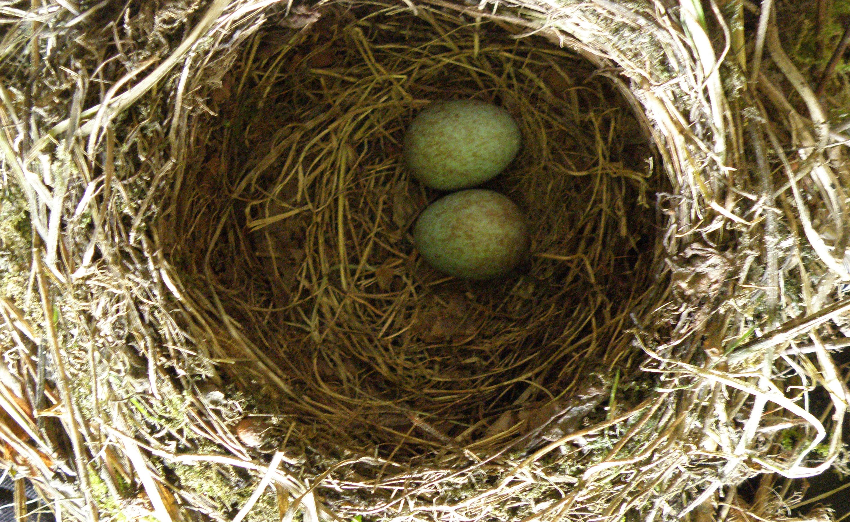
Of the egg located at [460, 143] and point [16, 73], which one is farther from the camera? the egg located at [460, 143]
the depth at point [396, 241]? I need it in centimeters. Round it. approximately 21 centimetres
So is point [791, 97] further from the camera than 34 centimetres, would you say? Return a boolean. false
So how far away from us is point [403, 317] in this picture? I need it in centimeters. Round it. approximately 20 centimetres
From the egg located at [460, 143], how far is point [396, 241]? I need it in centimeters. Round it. approximately 3 centimetres
